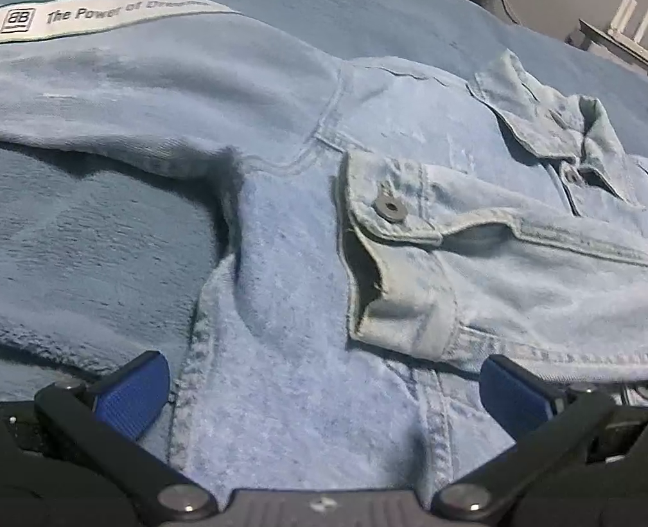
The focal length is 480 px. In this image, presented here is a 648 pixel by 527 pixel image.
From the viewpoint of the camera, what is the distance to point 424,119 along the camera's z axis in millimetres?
369

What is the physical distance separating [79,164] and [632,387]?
344 mm

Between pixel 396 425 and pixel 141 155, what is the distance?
17.6 centimetres

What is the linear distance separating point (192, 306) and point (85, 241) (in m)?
0.060

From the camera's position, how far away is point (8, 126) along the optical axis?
8.64 inches

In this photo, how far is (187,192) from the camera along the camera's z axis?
0.777 feet

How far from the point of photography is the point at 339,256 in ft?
0.755

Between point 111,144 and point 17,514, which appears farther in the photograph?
point 111,144

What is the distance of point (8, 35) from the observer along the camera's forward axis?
272 mm

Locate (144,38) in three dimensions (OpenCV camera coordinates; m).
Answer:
(-0.121, -0.151, 0.282)

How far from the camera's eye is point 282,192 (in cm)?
23.0

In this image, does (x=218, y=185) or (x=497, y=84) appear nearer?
(x=218, y=185)

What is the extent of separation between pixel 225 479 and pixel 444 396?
0.346 feet

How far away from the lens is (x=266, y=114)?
0.959ft

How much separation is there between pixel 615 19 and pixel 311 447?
1.957 metres

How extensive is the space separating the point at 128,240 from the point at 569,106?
21.06 inches

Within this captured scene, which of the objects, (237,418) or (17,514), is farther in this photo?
(237,418)

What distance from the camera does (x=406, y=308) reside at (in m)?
0.207

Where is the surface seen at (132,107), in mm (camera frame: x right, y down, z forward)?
(-112, -91, 255)

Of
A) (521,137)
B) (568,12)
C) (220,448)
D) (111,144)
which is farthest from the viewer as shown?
(568,12)

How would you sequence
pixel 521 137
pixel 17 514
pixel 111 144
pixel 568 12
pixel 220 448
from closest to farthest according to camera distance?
1. pixel 17 514
2. pixel 220 448
3. pixel 111 144
4. pixel 521 137
5. pixel 568 12

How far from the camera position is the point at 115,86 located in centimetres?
26.8

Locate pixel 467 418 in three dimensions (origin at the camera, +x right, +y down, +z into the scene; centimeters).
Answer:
(6.4, 6.9, 19.8)
